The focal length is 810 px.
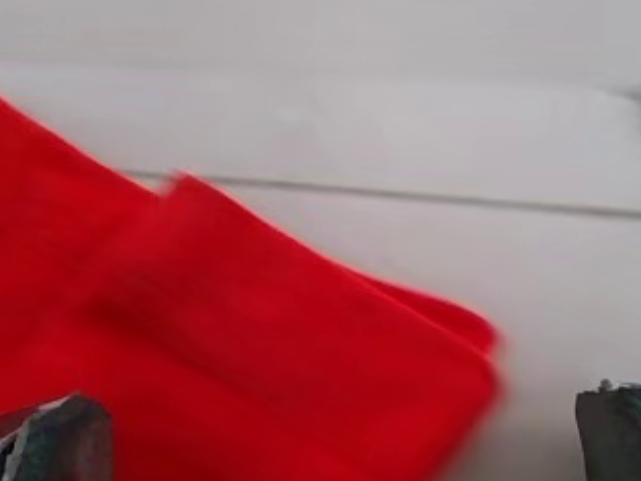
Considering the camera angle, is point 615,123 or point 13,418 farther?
point 615,123

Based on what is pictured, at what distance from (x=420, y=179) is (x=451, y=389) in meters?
0.031

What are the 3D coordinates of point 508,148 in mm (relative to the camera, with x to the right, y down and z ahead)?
(27, -13, 120)

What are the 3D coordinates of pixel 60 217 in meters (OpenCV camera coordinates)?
(-0.039, -0.003, 0.119)

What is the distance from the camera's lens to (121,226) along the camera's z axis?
118 millimetres

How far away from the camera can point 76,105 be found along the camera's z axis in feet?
0.408

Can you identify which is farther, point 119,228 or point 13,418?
point 119,228

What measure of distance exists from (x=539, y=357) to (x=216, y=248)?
0.047 m

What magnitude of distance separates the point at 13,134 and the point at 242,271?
0.044 metres

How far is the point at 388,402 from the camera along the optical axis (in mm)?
106

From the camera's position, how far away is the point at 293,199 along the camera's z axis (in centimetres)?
11.5

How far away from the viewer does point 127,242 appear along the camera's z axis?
4.54 inches

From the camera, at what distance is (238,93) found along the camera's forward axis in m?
0.124

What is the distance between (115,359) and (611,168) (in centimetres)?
7.6

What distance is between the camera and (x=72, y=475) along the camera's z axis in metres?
0.077

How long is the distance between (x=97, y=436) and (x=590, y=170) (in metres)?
0.078

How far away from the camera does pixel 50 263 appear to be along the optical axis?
11.8cm

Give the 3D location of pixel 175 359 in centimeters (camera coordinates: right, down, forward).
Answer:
(-2.0, 1.7, 10.9)

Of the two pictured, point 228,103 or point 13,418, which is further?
point 228,103

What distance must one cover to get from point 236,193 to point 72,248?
2.6cm

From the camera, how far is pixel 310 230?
4.46 inches
